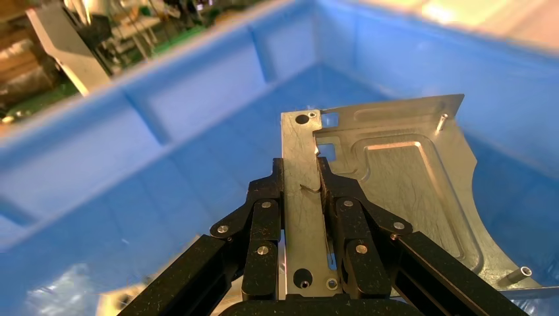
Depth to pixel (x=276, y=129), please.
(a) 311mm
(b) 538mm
(a) 311mm
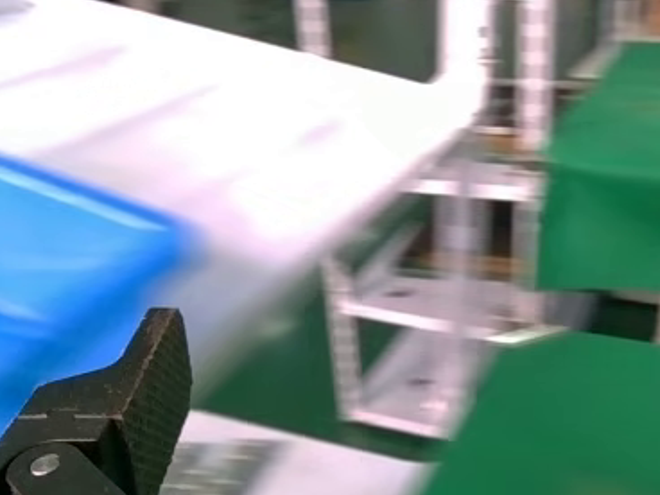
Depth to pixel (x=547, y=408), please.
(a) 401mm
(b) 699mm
(b) 699mm
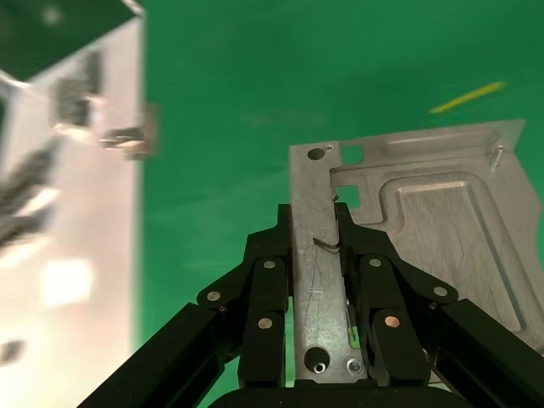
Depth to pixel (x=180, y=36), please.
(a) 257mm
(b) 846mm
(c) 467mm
(c) 467mm
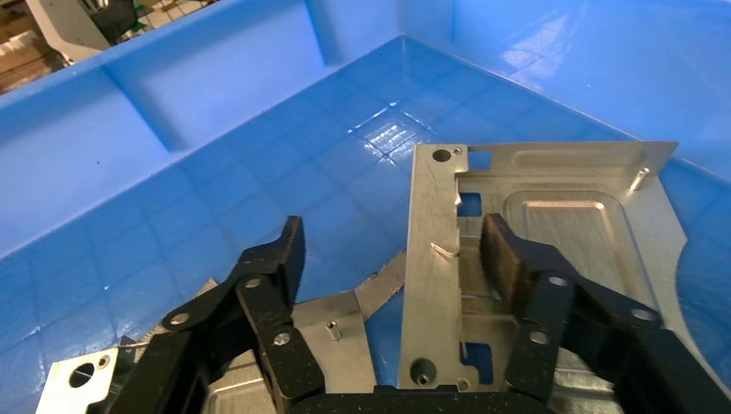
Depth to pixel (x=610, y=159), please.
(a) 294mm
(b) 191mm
(b) 191mm
